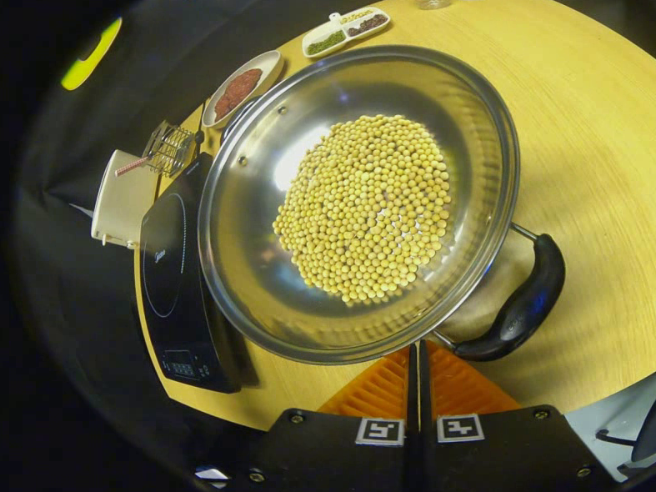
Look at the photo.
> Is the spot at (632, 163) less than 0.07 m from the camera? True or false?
False
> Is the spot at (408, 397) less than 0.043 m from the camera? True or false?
False
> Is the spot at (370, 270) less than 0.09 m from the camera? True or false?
False
